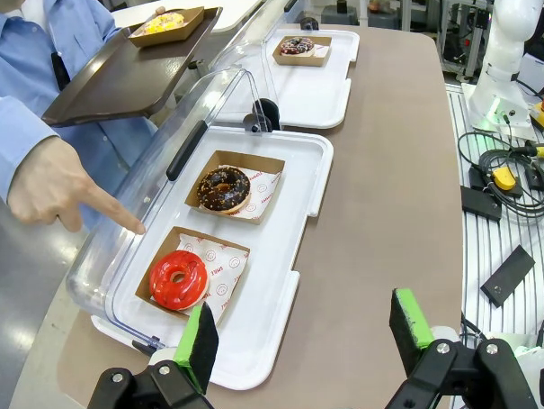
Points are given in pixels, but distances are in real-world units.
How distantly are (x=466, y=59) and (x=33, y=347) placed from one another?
348.6 centimetres

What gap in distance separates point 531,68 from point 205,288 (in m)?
2.251

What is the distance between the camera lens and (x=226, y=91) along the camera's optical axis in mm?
451

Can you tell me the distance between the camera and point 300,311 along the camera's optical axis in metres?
0.439

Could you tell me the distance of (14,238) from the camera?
1.773m

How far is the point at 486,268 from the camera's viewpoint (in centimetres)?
56.8

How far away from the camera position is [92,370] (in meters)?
0.415

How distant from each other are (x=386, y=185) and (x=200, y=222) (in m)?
0.329

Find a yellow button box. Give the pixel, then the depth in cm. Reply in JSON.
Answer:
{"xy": [505, 177], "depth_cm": 64.3}

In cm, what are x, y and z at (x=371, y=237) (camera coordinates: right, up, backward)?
(15.7, -5.1, -49.5)

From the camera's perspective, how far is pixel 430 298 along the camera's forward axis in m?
0.421

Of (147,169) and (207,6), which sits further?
(207,6)

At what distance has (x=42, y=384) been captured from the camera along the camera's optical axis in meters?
1.144

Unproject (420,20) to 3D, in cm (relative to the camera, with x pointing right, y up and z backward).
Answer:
(141.6, 176.5, -254.8)

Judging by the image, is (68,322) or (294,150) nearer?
(294,150)

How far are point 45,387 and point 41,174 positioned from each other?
1.550m

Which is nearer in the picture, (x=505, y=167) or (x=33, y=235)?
(x=505, y=167)

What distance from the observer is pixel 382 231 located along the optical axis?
496 mm
